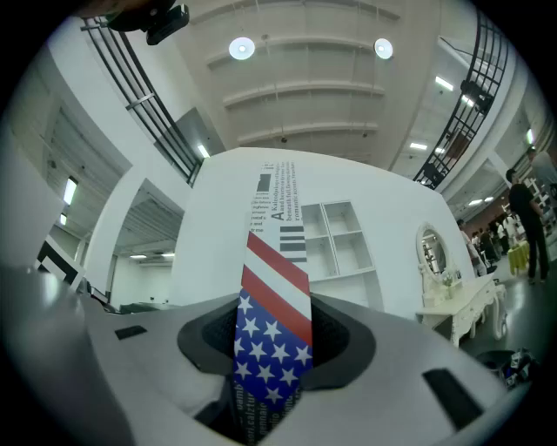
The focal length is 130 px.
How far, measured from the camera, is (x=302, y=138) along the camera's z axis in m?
4.390

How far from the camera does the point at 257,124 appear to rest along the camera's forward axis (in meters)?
3.787

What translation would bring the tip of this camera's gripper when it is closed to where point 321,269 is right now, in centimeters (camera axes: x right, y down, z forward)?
(38.6, 34.8, 99.5)

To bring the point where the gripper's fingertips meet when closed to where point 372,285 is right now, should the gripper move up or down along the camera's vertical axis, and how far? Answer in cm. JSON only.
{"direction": "down", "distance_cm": 42.6}

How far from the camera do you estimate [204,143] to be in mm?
3366

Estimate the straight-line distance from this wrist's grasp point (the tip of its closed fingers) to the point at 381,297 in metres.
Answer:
1.065

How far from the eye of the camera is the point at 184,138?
1.900 meters

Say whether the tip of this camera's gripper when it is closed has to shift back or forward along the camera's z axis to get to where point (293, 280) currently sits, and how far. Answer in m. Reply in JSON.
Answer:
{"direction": "back", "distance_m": 0.025}

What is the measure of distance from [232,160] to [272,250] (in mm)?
2556

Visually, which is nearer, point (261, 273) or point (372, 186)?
point (261, 273)

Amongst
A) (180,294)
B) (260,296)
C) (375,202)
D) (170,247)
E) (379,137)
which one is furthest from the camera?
(379,137)

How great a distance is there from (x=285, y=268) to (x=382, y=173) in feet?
7.459

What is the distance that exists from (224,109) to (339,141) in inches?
172.29

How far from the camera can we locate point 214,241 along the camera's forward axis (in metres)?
1.387

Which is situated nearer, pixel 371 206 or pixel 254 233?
pixel 254 233

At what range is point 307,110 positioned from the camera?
3491mm

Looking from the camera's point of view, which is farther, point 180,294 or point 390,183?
point 390,183

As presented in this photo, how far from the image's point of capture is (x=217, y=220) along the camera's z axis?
1529mm

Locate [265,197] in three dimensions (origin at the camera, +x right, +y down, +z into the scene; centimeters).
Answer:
(-1.2, -2.4, 11.6)

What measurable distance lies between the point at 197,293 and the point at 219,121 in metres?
4.316

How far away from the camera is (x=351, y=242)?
3.815 ft

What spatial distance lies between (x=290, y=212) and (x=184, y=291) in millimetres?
1637

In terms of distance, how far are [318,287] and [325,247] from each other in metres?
0.351

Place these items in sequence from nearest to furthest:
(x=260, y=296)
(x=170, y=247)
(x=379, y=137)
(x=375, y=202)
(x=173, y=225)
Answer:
1. (x=260, y=296)
2. (x=375, y=202)
3. (x=173, y=225)
4. (x=170, y=247)
5. (x=379, y=137)

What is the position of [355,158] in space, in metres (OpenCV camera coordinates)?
(3.469, -2.966, 5.097)

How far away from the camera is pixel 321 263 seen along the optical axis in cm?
112.6

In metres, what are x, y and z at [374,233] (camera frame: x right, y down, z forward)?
(0.987, 0.097, 1.178)
